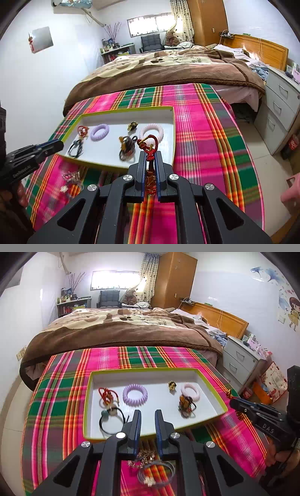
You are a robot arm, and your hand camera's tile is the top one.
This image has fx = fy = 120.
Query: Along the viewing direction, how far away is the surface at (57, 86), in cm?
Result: 119.6 centimeters
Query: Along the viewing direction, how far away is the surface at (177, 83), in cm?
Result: 65.6 centimeters
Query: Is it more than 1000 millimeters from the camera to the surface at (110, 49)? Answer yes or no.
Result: yes
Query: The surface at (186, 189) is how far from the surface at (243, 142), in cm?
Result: 20.5 centimeters
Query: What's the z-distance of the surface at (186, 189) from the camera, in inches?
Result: 2.4 inches
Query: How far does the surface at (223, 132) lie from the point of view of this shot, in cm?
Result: 20.9 centimeters
